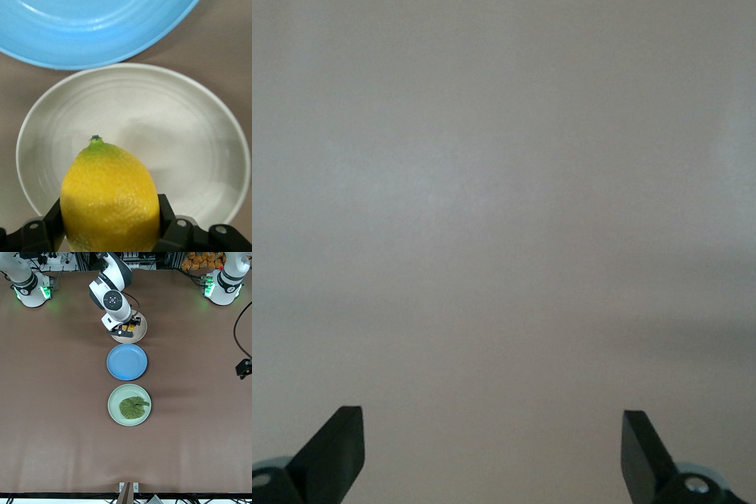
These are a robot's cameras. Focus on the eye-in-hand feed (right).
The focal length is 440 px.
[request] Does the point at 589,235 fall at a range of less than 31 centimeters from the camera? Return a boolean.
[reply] False
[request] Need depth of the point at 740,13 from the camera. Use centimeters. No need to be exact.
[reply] 48 centimeters
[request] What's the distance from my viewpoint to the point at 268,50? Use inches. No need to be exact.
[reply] 22 inches
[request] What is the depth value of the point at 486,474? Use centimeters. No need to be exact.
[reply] 55 centimeters
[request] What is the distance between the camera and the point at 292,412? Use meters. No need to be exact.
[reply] 0.58 meters
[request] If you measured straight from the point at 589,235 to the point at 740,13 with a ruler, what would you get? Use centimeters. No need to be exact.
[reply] 29 centimeters
